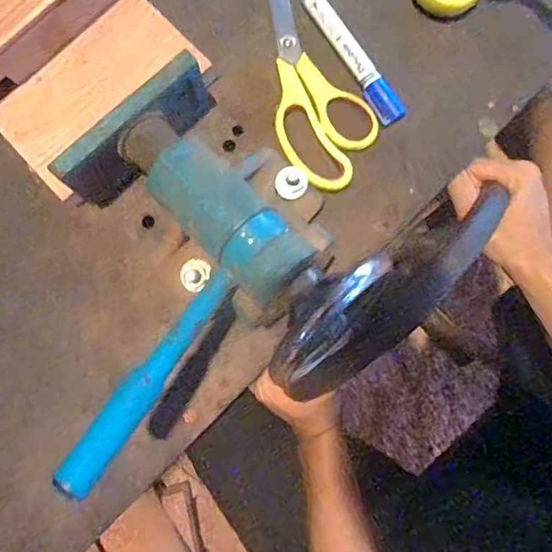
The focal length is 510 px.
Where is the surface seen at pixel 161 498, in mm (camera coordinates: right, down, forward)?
(-201, 370, 954)

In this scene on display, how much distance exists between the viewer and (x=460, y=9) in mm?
383

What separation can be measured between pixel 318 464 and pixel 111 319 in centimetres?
22.8

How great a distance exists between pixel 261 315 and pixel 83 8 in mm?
285

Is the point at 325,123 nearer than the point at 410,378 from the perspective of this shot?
Yes

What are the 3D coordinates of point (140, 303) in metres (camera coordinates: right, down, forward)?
(-0.108, 0.018, 0.406)

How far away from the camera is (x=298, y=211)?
38.8 centimetres

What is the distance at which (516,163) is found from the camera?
43.2cm

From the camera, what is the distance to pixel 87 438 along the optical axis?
26.3 centimetres

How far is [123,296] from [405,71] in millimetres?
297

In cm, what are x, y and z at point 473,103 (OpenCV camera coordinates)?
(16.2, -14.5, 40.6)

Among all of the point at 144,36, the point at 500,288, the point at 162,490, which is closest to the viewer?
the point at 144,36

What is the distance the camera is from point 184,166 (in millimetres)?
316

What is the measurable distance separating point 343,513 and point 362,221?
25.3cm

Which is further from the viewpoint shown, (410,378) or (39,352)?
(410,378)

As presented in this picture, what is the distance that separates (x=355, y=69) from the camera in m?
0.39

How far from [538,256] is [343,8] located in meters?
0.27

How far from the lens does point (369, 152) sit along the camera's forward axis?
1.341 ft

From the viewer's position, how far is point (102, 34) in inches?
15.01

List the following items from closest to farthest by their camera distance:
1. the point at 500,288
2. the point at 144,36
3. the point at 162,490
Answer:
the point at 144,36
the point at 500,288
the point at 162,490

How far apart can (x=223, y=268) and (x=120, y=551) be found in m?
0.76

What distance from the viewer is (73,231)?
408mm
